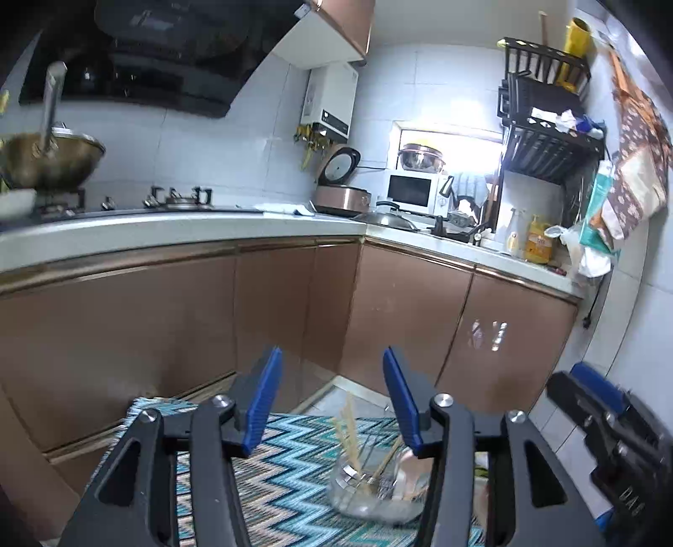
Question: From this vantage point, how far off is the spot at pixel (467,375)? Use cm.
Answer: About 86.6 cm

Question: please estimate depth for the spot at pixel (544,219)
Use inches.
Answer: About 39.6 in

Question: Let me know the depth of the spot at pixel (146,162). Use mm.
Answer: About 675 mm

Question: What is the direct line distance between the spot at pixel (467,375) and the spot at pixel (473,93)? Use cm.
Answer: About 156.1 cm

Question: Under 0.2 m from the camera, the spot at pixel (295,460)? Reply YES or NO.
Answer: NO

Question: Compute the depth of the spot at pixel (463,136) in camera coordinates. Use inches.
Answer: About 49.5 in

